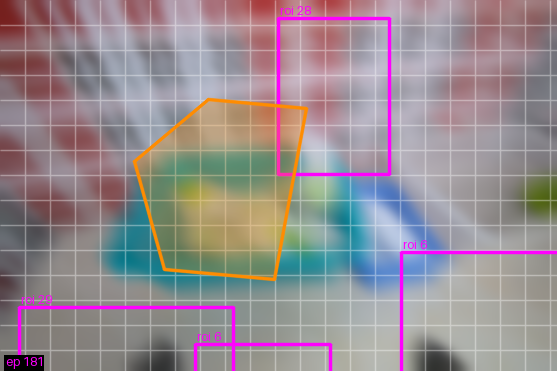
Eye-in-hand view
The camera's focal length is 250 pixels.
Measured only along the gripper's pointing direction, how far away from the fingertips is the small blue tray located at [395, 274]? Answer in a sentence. The fingertips would draw level with the small blue tray located at [395, 274] after a forward move of 23.9 cm.
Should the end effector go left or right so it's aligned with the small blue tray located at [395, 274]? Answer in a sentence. Measured against the claw, the small blue tray located at [395, 274] lies right.
